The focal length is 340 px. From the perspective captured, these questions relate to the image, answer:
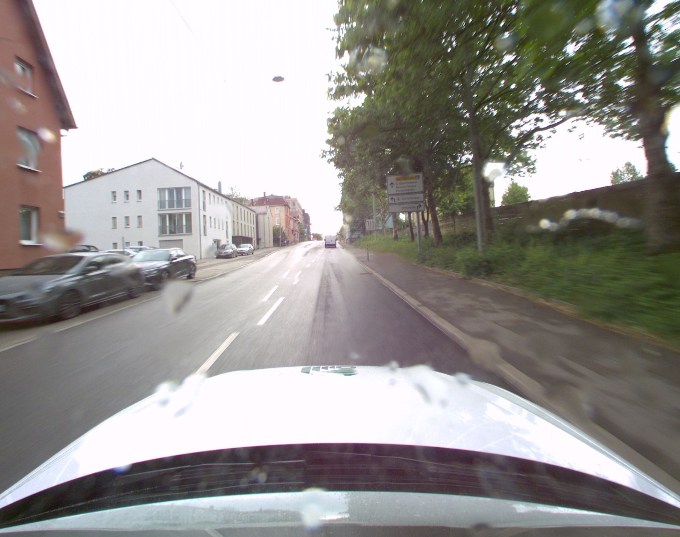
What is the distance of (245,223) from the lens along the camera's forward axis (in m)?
62.1

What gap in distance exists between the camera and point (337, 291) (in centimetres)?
1012

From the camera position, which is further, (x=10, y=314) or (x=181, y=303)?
(x=181, y=303)

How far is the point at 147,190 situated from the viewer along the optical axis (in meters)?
34.4

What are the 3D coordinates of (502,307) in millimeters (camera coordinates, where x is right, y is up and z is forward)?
(3065, -712, 6708)

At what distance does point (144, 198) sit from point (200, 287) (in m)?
29.1

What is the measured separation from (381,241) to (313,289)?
2561cm

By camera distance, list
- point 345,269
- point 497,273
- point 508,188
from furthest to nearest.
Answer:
point 508,188 > point 345,269 > point 497,273

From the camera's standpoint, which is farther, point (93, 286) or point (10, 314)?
point (93, 286)

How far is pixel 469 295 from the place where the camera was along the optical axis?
8.03 m

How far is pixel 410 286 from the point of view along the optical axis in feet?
33.0

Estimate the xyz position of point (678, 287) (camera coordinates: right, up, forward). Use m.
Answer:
(4.68, -0.24, 4.99)

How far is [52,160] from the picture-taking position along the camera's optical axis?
13.5m

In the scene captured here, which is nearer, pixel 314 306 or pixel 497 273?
pixel 314 306

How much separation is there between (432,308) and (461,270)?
5748 millimetres

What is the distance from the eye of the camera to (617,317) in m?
5.18

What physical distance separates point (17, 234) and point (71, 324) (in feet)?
29.3

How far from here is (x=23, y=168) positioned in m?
12.2

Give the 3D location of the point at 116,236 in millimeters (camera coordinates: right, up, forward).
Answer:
(-23773, 3321, 34612)

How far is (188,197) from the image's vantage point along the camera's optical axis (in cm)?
3500

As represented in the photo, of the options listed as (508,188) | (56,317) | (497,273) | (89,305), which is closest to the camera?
(56,317)

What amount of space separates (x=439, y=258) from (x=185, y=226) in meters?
29.5

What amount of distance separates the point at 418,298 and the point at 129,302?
24.9 ft
